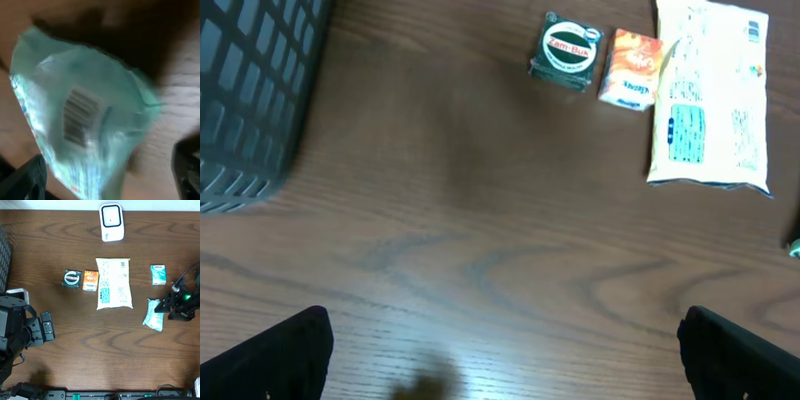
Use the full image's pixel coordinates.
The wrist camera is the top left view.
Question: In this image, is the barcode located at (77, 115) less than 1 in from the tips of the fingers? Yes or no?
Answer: No.

